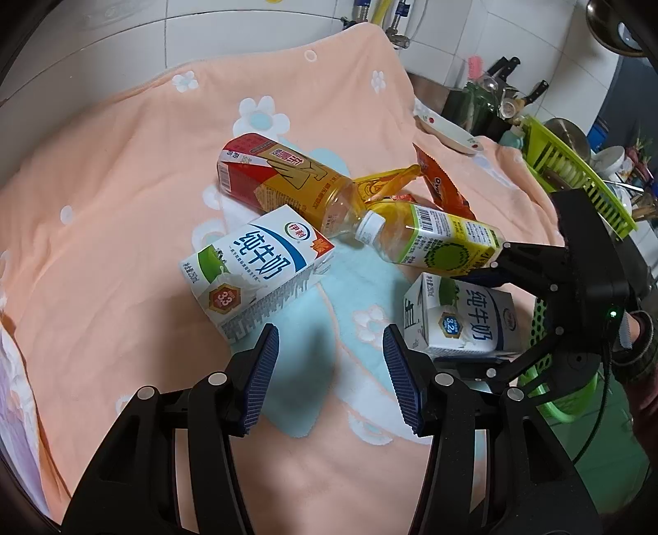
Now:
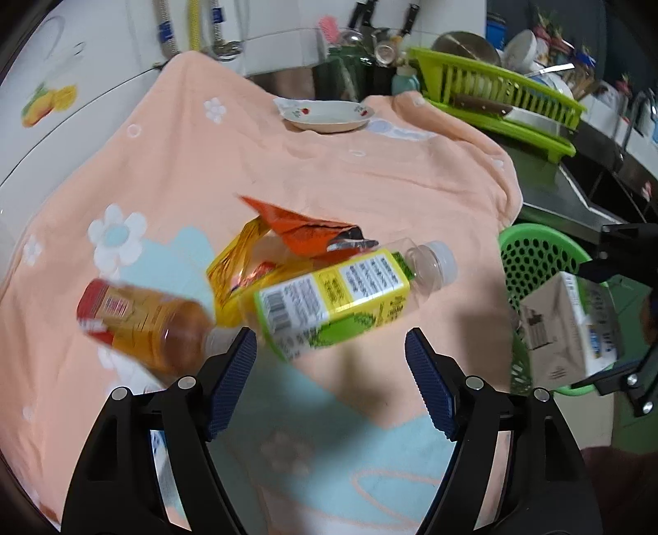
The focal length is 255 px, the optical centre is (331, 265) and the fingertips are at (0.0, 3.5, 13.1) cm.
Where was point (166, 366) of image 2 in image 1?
[322, 221]
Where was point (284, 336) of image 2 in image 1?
[424, 235]
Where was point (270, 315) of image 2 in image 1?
[421, 218]
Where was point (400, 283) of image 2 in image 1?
[491, 245]
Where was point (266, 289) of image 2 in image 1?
[417, 206]
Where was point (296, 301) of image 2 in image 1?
[436, 220]
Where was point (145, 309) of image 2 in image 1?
[324, 170]
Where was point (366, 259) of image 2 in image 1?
[476, 224]
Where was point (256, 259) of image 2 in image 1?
[403, 190]
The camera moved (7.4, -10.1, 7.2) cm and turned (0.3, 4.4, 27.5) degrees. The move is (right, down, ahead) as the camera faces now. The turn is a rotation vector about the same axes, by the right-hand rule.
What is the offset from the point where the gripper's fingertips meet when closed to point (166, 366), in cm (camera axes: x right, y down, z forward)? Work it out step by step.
Match in image 1: (322, 221)
Lens distortion: too large to triangulate
Estimated depth ≈ 13.9 cm
Right of the camera ≈ -11.5 cm
Down from the camera ≈ 7.0 cm
Offset = (right, down, depth) - fingertips = (-11.5, 7.0, 13.9) - (0.0, 3.5, 13.1) = (-11.5, 3.5, 0.8) cm
Is that point where the fingertips would close? no
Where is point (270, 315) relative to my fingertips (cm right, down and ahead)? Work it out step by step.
Match in image 1: (421, 218)
Lens distortion: small
With the camera's turn undone = (421, 218) rotated by (-0.3, -4.4, -27.5) degrees = (370, 189)
Disparity in y = 189 - 315 = -126 px
Pixels from centre = 189 - 265 = -76 px
Depth = (focal length × move down - pixels from centre × move ahead) / disparity = (255 × (-10.1) - (-76) × 7.2) / (-126) = (-2575.5 - (-547.2)) / (-126) = -2028.3 / (-126) = 16.1 cm
Right of the camera ≈ -4.0 cm
Down from the camera ≈ 3.2 cm
Offset = (right, down, depth) - fingertips = (-4.0, 3.2, 16.1) - (0.0, 3.5, 13.1) = (-4.0, -0.3, 3.0) cm
Is that point where the fingertips would close? no
